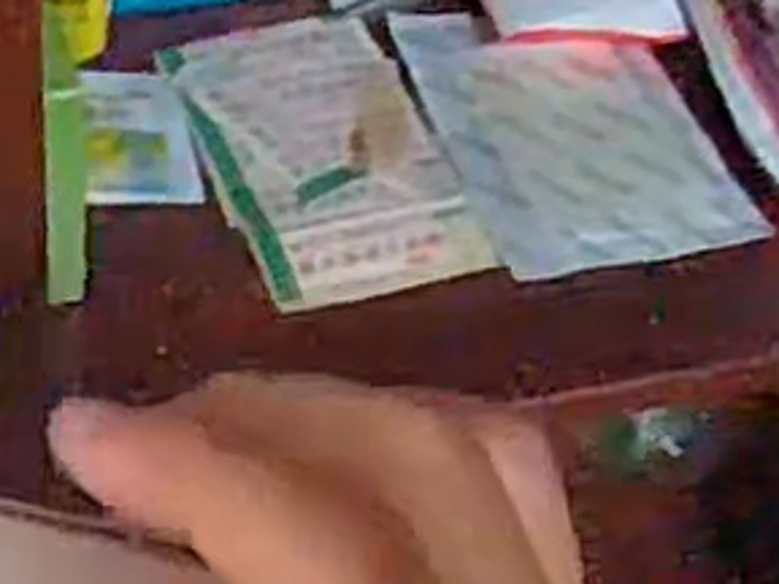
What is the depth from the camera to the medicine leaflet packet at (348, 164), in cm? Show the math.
Opposite edges: (256, 27), (390, 296)
Real size parallel to the image plane: about 10.9 cm
Size in pixels = sqrt((390 - 256)^2 + (296 - 27)^2) = 301 px
Focal length: about 1730 px
Depth = focal length * real size / size in pixels = 1730 * 10.9 / 301 = 62.6 cm
